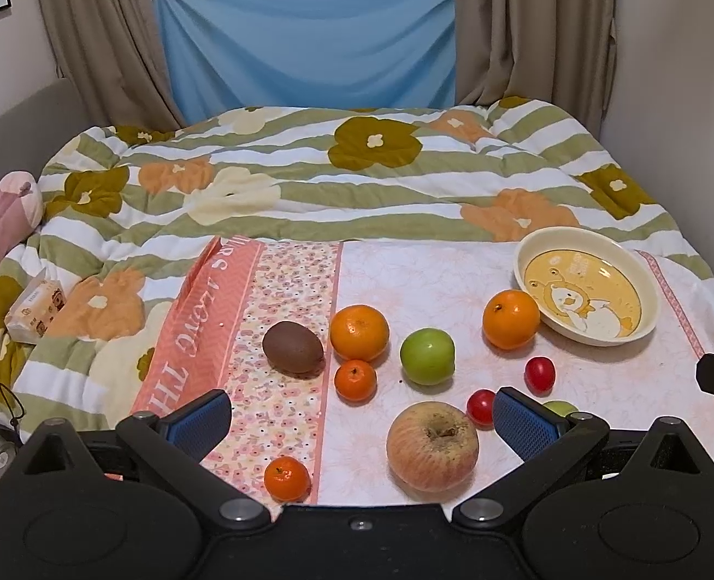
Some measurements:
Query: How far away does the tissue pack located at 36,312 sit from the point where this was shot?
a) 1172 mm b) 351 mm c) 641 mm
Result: c) 641 mm
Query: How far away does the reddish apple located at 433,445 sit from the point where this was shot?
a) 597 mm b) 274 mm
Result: b) 274 mm
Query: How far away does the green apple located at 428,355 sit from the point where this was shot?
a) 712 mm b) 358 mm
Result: b) 358 mm
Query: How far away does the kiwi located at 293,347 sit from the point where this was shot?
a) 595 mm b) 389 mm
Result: b) 389 mm
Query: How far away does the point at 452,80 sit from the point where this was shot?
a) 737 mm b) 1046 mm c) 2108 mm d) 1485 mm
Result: d) 1485 mm
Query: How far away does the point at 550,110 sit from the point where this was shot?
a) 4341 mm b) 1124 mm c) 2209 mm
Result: b) 1124 mm
